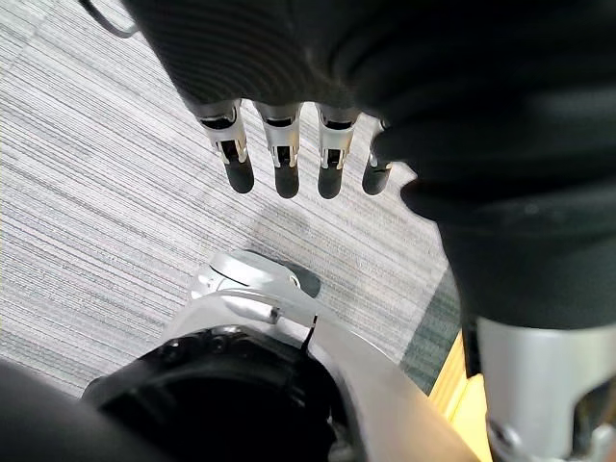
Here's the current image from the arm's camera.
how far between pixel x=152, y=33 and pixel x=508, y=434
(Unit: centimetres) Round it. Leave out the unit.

12

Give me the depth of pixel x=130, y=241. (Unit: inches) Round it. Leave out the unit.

20

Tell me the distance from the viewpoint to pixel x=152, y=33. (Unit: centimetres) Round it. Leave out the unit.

7

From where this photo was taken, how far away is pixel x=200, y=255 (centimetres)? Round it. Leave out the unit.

54

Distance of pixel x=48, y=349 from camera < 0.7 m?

Yes.

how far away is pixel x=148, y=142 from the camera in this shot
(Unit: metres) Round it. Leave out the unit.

0.52

